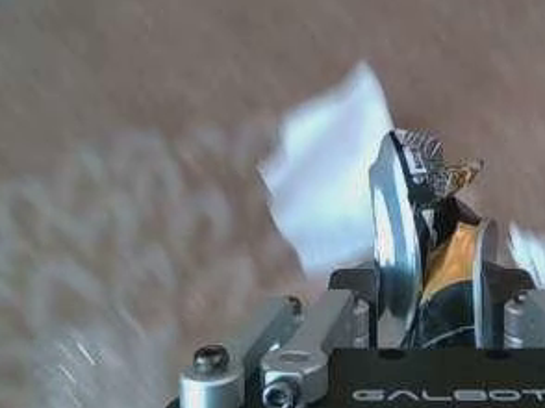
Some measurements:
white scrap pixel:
(327, 164)
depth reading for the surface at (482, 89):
19.5 in
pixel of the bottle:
not in view
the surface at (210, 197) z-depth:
19.1 in
